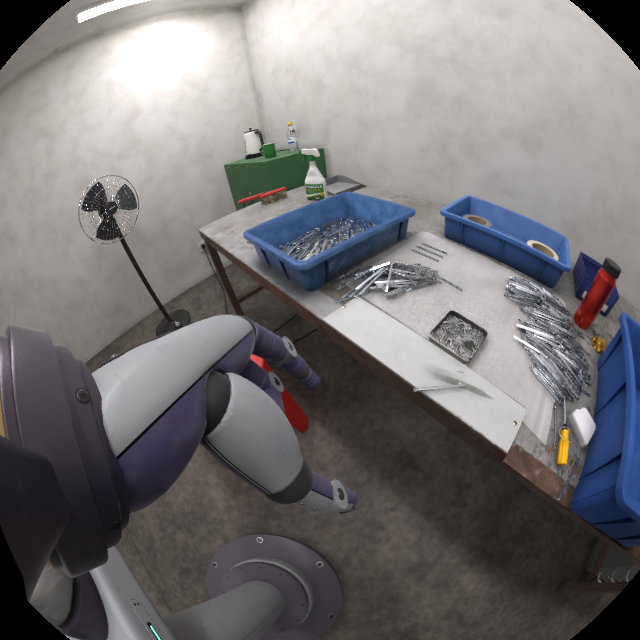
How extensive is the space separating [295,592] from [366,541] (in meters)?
0.335

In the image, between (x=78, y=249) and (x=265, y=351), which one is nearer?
(x=265, y=351)

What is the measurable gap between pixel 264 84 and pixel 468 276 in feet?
6.727

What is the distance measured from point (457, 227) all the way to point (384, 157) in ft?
2.385

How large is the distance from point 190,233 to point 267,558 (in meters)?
2.161

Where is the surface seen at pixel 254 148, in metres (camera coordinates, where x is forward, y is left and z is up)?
(1.425, 0.474, 1.240)

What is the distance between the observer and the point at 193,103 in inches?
44.90

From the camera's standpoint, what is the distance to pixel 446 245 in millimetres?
692

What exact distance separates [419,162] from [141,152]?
182.1 cm

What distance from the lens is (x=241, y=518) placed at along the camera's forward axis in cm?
74.4

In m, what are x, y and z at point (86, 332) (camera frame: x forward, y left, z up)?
(1.403, 1.982, -0.106)

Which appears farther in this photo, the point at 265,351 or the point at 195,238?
the point at 195,238

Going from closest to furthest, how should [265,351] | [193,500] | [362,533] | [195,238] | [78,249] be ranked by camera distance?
[265,351], [362,533], [193,500], [78,249], [195,238]

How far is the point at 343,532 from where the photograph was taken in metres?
0.685

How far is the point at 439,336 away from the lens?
44.6 centimetres

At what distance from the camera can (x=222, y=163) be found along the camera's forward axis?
159.9 centimetres

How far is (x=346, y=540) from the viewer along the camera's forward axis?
65.9cm

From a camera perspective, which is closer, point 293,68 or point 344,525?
point 344,525

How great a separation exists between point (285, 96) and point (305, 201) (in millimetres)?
1045

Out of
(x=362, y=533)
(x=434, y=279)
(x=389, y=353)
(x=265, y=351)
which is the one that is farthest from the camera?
(x=362, y=533)

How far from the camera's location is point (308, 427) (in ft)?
3.378

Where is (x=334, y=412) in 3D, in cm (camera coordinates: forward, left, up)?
(107.1, -6.7, -42.6)

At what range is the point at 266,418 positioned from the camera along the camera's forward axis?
0.079m
